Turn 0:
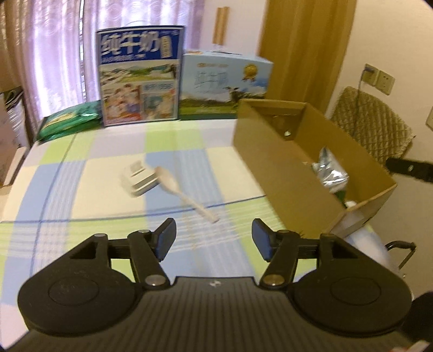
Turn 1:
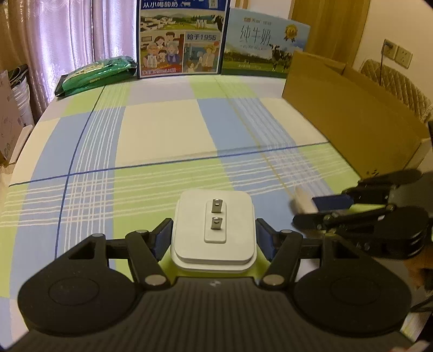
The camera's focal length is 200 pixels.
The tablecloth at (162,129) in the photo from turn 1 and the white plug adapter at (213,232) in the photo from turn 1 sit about 23.3 cm from each other.
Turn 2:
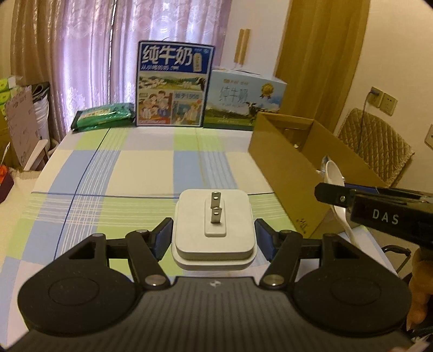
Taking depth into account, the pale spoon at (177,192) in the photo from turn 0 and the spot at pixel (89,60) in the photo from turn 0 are 130.2 cm apart.
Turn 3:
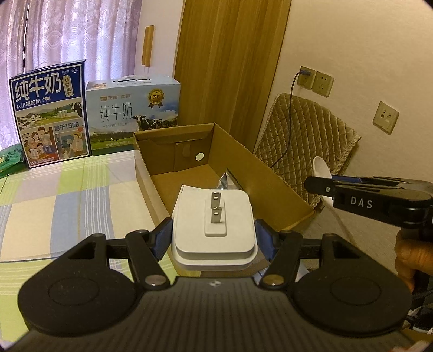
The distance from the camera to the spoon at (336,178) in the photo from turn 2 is 19.2 cm.
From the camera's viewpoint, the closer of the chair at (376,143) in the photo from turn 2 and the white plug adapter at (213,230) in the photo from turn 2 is the white plug adapter.
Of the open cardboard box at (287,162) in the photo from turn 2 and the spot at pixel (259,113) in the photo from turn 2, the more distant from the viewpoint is the spot at pixel (259,113) in the photo from turn 2.
